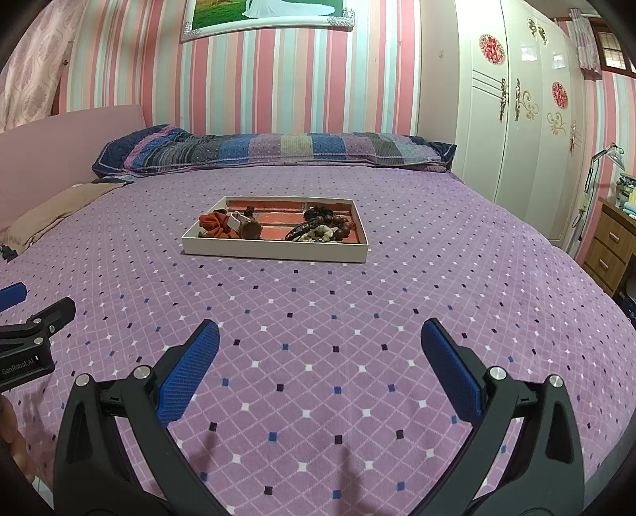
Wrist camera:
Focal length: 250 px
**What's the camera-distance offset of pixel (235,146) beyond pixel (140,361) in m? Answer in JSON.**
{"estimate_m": 0.952}

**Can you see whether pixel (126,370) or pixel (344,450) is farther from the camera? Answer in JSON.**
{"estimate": "pixel (126,370)"}

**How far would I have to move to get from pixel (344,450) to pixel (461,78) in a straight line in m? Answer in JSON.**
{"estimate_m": 1.616}

